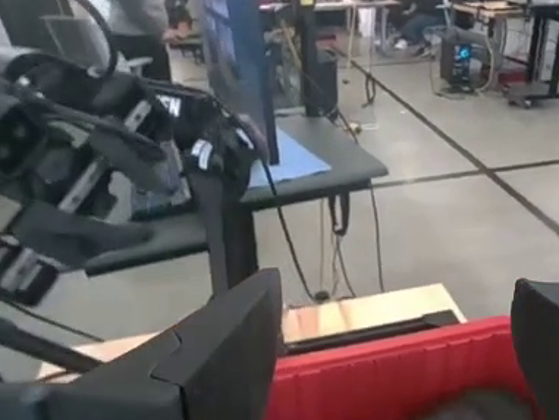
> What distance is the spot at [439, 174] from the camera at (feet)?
about 10.8 feet
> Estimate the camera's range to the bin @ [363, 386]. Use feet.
about 1.9 feet
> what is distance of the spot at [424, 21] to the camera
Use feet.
about 18.0 feet
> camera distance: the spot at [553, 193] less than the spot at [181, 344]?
no
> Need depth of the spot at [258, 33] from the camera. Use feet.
about 2.8 feet
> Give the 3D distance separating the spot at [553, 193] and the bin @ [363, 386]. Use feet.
about 9.4 feet
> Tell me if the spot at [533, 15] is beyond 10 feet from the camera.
yes
